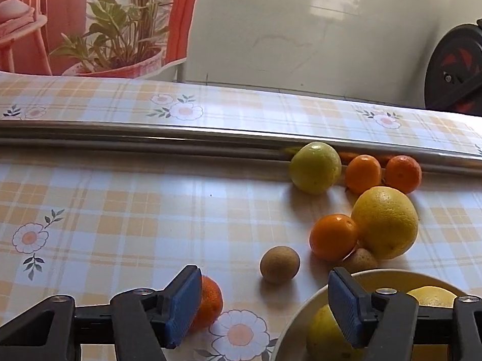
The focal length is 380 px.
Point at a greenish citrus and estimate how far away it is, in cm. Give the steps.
Pixel: (314, 168)
Edges: (295, 186), (335, 150)
Apparent size = √((335 − 295)² + (186 − 150)²) = 54 px
Real size ≈ 4.9 cm
Distance from the camera = focal length × real size ÷ apparent size = 380 × 4.9 ÷ 54 = 34.5 cm
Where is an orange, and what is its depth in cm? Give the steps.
Pixel: (334, 236)
Edges: (314, 256), (352, 218)
Apparent size = √((352 − 314)² + (256 − 218)²) = 54 px
Real size ≈ 4.1 cm
Distance from the camera = focal length × real size ÷ apparent size = 380 × 4.1 ÷ 54 = 28.9 cm
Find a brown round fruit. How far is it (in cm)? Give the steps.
Pixel: (279, 264)
Edges: (259, 265), (300, 265)
Apparent size = 300 − 259 = 41 px
Real size ≈ 2.9 cm
Distance from the camera = focal length × real size ÷ apparent size = 380 × 2.9 ÷ 41 = 26.9 cm
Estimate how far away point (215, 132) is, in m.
0.36
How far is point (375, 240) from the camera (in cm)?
28.6
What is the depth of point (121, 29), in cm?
93.0
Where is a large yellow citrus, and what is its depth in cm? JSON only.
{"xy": [385, 221], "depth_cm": 28.3}
